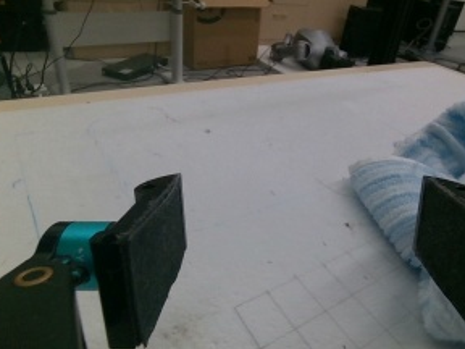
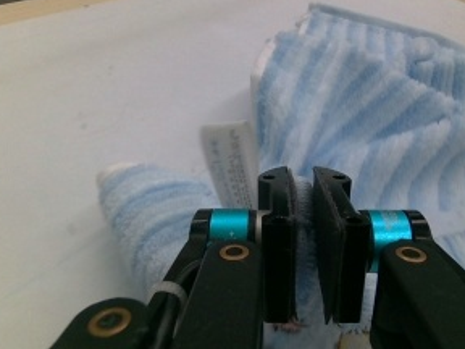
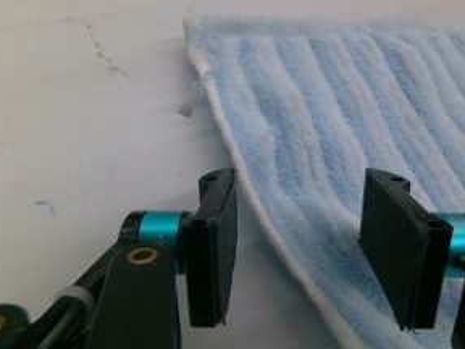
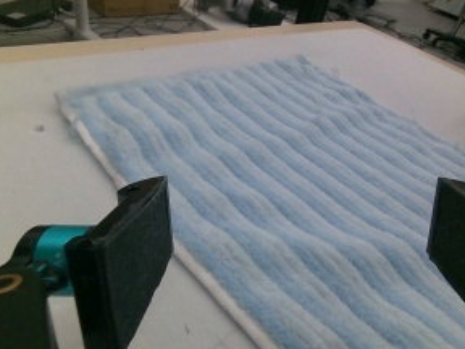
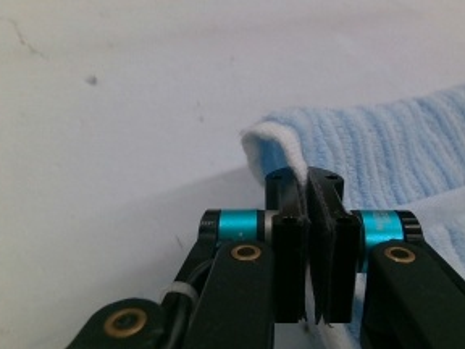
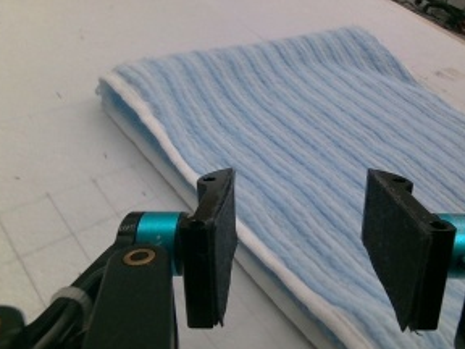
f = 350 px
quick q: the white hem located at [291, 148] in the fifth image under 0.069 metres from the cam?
no

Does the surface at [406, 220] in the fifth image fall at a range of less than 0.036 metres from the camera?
no

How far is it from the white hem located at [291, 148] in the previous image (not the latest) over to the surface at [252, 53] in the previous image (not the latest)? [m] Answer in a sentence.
The real-world distance between the white hem located at [291, 148] in the previous image (not the latest) and the surface at [252, 53] in the previous image (not the latest) is approximately 0.137 metres.

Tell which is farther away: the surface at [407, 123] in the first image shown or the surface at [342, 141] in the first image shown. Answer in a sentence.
Of the surface at [407, 123] in the first image shown and the surface at [342, 141] in the first image shown, the one sitting further away is the surface at [407, 123] in the first image shown.

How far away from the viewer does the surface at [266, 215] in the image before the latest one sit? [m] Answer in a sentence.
The z-distance from the camera to the surface at [266, 215] in the image before the latest one is 0.085 metres.

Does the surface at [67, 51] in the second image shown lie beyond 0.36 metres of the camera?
no

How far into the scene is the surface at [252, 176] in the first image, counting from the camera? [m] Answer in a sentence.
From the lens, the surface at [252, 176] in the first image is about 0.268 metres away.

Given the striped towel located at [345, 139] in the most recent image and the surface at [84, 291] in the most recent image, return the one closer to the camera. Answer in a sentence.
The striped towel located at [345, 139] in the most recent image and the surface at [84, 291] in the most recent image differ in depth, and the closer of them is the surface at [84, 291] in the most recent image.

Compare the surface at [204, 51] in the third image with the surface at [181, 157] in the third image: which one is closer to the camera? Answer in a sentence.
In the comparison between the surface at [204, 51] in the third image and the surface at [181, 157] in the third image, the closer to the camera is the surface at [181, 157] in the third image.

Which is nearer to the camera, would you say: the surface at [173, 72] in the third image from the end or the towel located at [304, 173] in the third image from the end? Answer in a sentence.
Looking at the surface at [173, 72] in the third image from the end and the towel located at [304, 173] in the third image from the end, the camera sits closer to the towel located at [304, 173] in the third image from the end.

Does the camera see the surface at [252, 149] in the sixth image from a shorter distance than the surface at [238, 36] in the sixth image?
yes

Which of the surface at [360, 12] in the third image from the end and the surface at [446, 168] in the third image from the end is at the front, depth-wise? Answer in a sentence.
Comparing the surface at [360, 12] in the third image from the end and the surface at [446, 168] in the third image from the end, the smaller distance from the camera belongs to the surface at [446, 168] in the third image from the end.

